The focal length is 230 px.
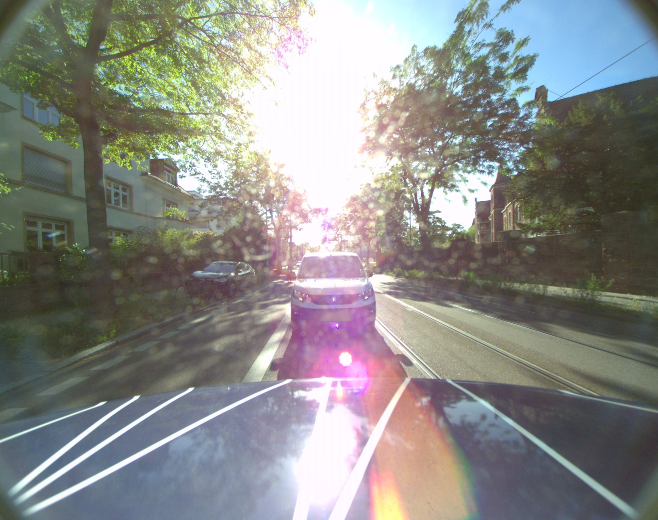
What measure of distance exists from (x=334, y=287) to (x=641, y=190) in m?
16.8

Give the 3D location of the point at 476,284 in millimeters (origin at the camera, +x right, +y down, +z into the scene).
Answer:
(6775, 1032, 10716)

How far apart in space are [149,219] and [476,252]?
2408 cm

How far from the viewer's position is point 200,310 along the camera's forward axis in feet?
26.0

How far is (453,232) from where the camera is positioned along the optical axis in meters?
75.5

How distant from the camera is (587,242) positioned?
8.94 m

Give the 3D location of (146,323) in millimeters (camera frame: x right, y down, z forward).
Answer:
(-4719, 1567, 5920)

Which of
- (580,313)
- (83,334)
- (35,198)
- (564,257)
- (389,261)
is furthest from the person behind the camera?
(389,261)

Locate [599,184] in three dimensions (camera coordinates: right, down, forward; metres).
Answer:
(12.98, -3.75, 11.15)

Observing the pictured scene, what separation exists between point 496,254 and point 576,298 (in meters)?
7.98

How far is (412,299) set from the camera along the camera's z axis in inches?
372

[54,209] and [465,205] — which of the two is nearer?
[54,209]

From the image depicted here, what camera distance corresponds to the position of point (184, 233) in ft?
61.3

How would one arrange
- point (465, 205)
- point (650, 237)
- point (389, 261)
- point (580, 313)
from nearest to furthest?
1. point (580, 313)
2. point (650, 237)
3. point (465, 205)
4. point (389, 261)

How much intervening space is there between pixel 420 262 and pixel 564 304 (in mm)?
17287

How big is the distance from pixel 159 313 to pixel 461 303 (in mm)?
10012

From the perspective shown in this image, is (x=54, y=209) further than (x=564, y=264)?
Yes

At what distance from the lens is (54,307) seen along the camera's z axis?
714cm

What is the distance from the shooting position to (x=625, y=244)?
7757 millimetres

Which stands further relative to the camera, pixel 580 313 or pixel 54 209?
pixel 54 209

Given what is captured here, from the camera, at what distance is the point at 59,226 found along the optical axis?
12.0 meters

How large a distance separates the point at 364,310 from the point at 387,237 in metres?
39.5

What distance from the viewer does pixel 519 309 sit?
745cm
